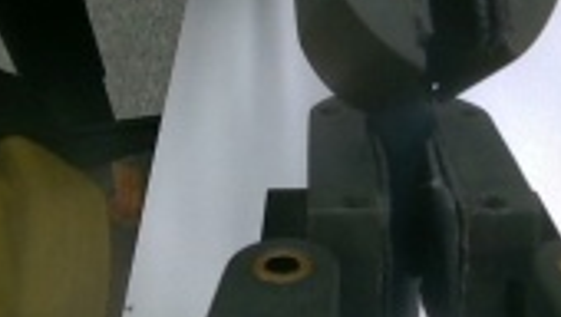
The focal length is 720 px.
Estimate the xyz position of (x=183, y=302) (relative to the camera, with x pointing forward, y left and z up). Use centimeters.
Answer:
(23.4, 3.0, -4.5)

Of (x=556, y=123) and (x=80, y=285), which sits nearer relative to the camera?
(x=556, y=123)

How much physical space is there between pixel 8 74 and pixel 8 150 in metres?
0.049

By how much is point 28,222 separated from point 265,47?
0.160m

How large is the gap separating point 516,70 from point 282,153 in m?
0.091

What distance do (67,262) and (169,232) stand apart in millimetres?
122

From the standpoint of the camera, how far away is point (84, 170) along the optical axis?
1.444ft

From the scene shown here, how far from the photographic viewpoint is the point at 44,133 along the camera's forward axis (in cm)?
44.0

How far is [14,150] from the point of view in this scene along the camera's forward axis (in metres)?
0.405

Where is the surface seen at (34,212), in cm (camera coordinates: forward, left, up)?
(37.0, 12.2, -2.6)

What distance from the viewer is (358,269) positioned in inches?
3.06

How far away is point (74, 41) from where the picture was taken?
1.727 feet

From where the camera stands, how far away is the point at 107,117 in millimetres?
587

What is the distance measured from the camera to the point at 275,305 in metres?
0.065

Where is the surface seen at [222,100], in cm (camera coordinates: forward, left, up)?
(27.8, 2.2, 2.3)

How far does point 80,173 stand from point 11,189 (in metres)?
0.042

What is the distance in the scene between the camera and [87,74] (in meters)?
0.553

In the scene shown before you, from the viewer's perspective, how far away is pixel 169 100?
28.3 centimetres
